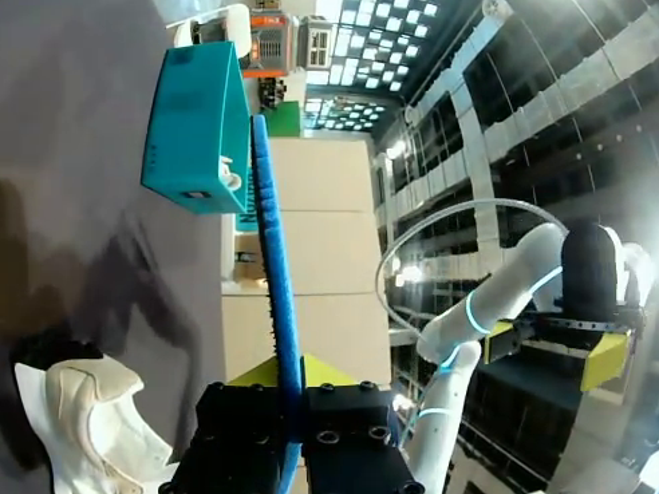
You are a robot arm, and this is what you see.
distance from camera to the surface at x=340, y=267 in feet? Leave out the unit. 8.2
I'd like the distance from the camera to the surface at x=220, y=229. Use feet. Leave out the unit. 3.3
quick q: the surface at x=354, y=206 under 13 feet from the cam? yep
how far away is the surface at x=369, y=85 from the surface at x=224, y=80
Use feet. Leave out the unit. 28.1
